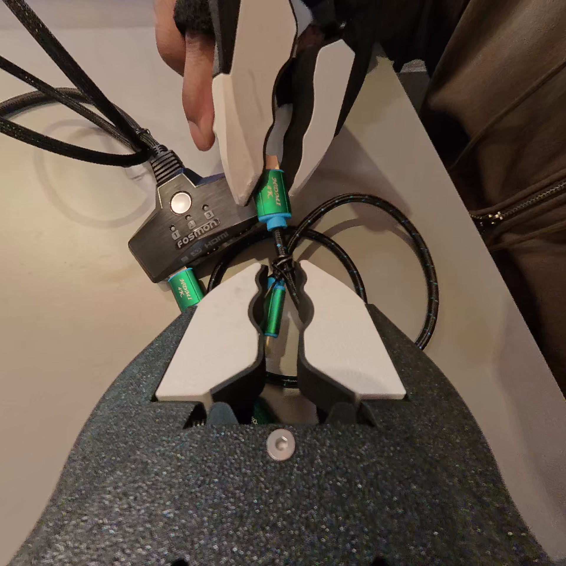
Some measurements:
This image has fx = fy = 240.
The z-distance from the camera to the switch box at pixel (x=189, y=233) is 15.3 cm.
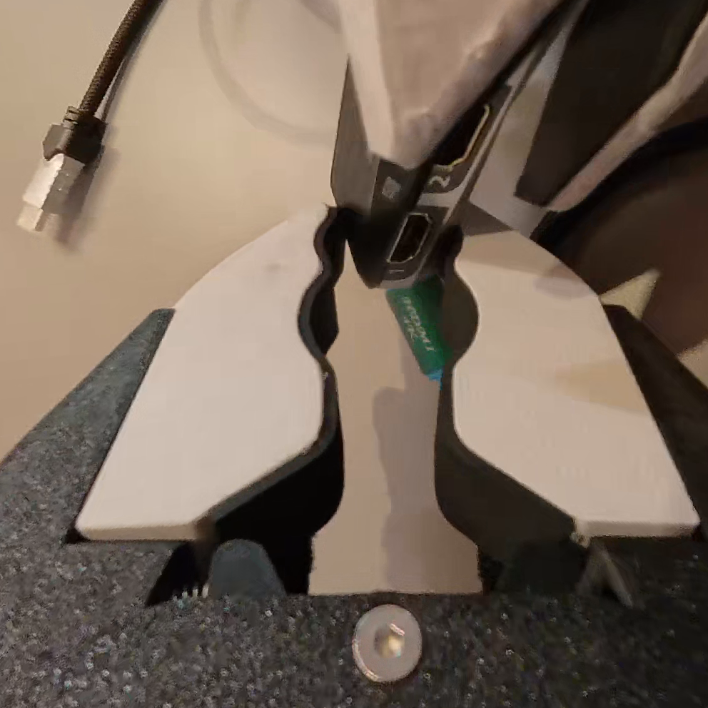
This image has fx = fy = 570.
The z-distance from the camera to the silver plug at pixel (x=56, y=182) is 24.7 cm.
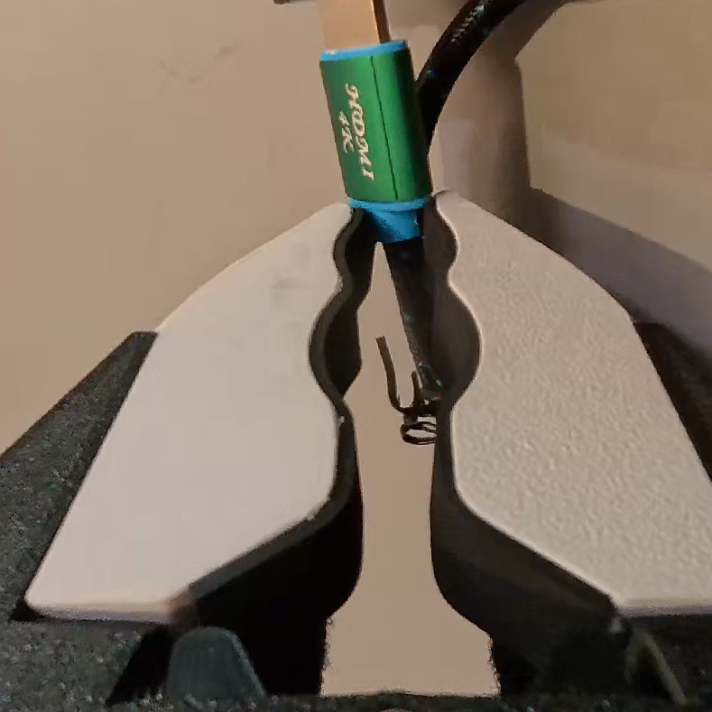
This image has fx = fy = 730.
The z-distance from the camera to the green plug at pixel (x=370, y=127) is 11.5 cm.
